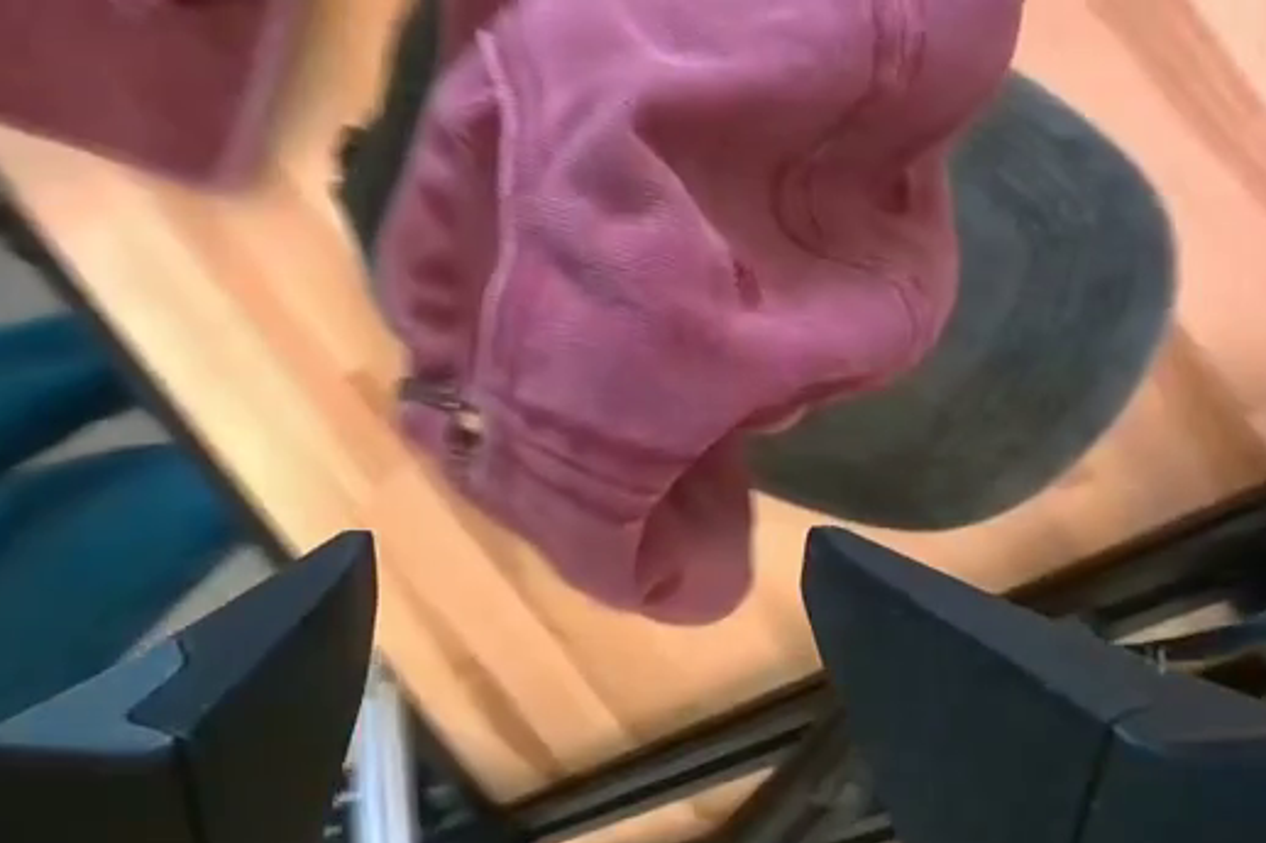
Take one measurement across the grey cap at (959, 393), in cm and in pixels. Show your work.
Real size ≈ 12.4 cm
Edge pixels: (870, 523), (1123, 158)
Size in the image = √((1123 - 870)² + (523 - 158)²) = 444 px
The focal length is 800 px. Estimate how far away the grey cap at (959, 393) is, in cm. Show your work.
Depth = focal length × real size / size in the image = 800 × 12.4 / 444 = 22.3 cm
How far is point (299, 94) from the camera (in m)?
0.322
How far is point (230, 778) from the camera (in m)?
0.066
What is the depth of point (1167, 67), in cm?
22.0
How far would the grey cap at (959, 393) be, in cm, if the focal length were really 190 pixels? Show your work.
Depth = focal length × real size / size in the image = 190 × 12.4 / 444 = 5.3 cm
